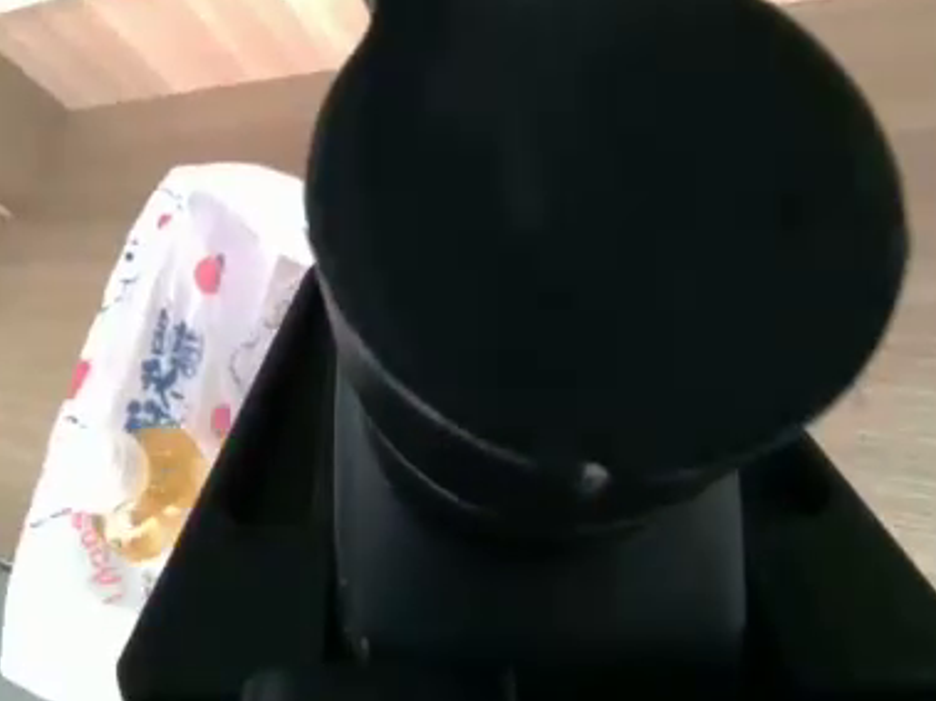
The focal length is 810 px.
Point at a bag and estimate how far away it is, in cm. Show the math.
Location: (211, 261)
Edge pixels: (48, 699), (248, 166)
Size in pixels = √((248 - 48)² + (699 - 166)²) = 569 px
True size ≈ 34.7 cm
Depth = focal length · true size / size in pixels = 810 · 34.7 / 569 = 49.4 cm
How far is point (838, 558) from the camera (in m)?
0.081
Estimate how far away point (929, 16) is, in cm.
45.1
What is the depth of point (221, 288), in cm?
55.4
